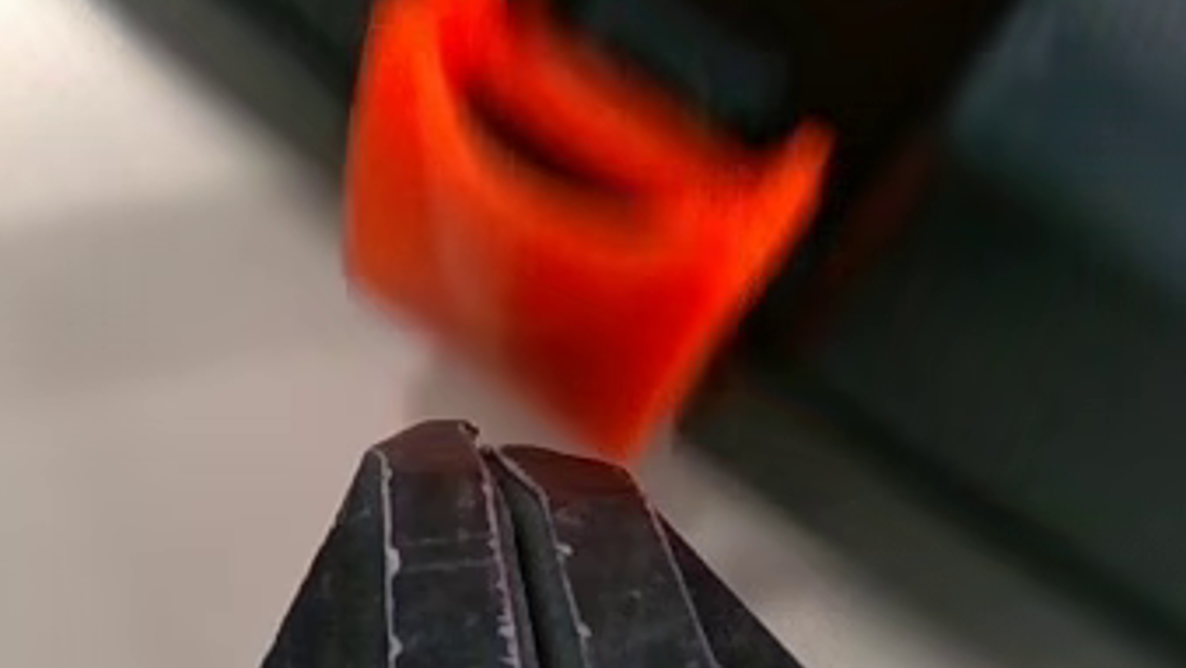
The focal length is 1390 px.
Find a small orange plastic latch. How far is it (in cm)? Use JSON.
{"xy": [547, 208], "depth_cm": 8.5}
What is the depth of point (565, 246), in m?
0.084
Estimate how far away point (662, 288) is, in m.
0.084
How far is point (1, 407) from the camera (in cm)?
12.7
